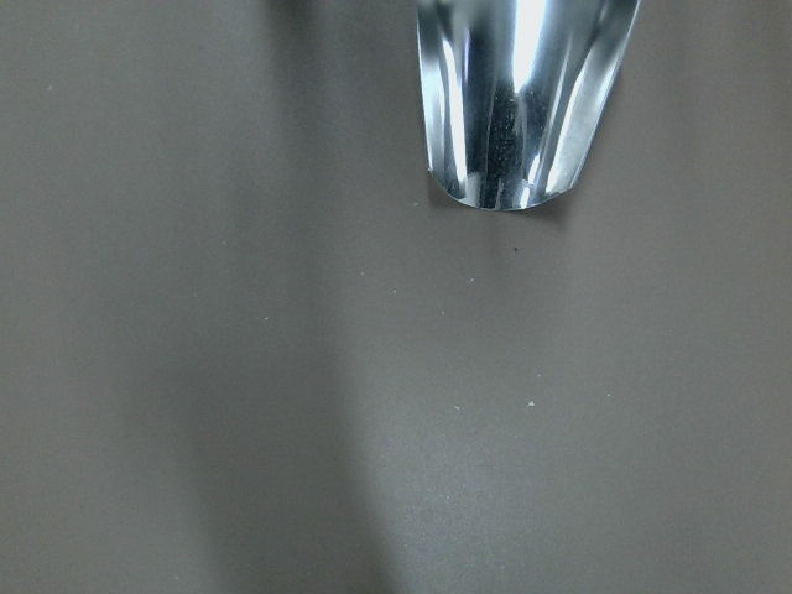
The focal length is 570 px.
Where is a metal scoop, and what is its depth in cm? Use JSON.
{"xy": [526, 100], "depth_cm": 26.5}
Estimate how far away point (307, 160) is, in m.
0.290
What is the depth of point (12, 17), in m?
0.287
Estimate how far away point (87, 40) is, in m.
0.287
